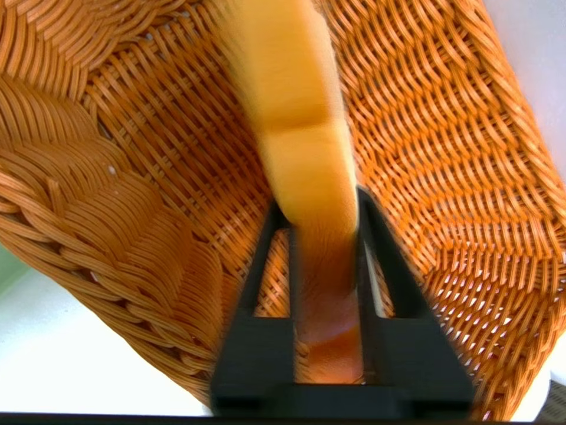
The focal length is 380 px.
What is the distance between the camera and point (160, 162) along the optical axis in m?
0.188

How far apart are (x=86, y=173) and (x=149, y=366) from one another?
4.51 inches

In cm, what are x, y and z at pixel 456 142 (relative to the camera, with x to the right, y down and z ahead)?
(9.6, -3.9, 21.1)

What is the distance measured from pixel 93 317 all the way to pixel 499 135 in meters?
0.227

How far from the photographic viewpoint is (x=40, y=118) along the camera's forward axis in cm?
12.9

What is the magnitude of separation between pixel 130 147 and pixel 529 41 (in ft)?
0.636

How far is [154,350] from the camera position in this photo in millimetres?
118

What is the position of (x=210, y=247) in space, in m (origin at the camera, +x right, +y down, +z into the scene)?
(-0.038, 0.018, 0.201)

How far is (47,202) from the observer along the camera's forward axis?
0.110 meters

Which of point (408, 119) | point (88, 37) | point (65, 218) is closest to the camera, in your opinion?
point (65, 218)

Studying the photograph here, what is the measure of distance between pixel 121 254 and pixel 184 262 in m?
0.039

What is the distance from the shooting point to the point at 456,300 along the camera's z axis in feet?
0.803

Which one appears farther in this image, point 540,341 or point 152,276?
point 540,341

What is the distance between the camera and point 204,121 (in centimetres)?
19.7

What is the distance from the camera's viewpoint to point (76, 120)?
15.5 cm

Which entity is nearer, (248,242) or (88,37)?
(88,37)

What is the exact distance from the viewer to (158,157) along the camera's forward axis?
188 mm

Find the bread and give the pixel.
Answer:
(294, 117)
